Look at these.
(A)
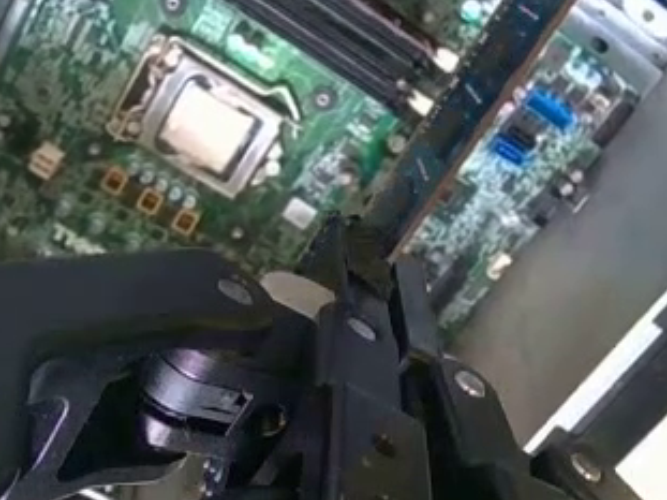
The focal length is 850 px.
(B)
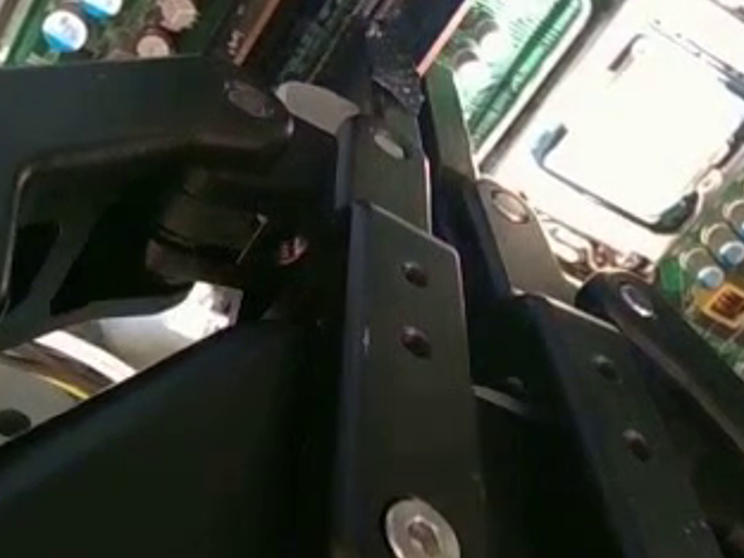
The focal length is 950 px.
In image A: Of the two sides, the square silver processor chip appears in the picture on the left.
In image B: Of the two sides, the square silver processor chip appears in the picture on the right.
